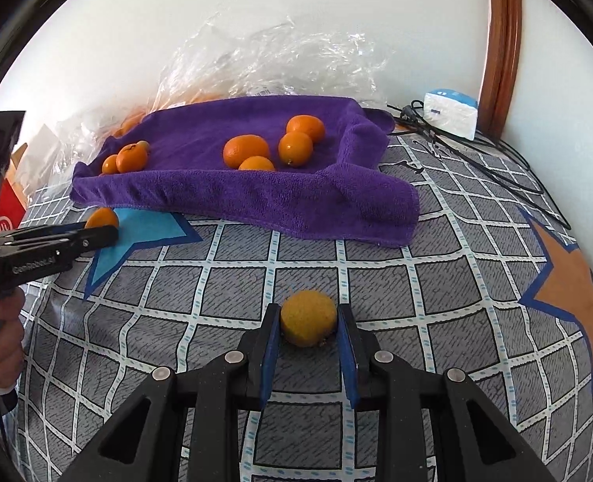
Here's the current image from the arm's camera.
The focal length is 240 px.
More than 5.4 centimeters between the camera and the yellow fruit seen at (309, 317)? yes
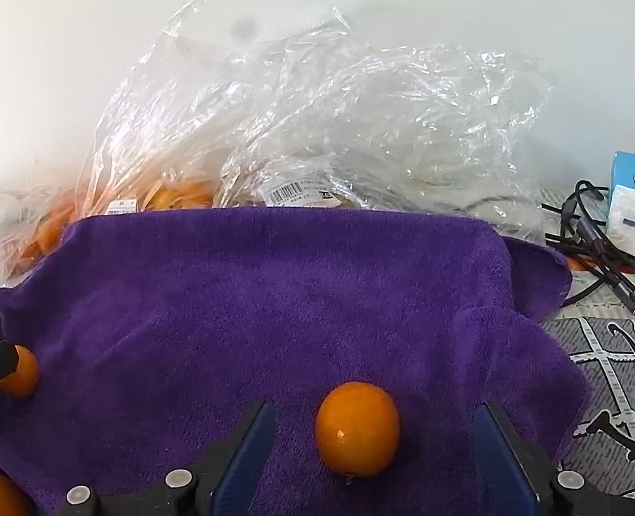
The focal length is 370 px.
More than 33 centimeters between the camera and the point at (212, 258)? no
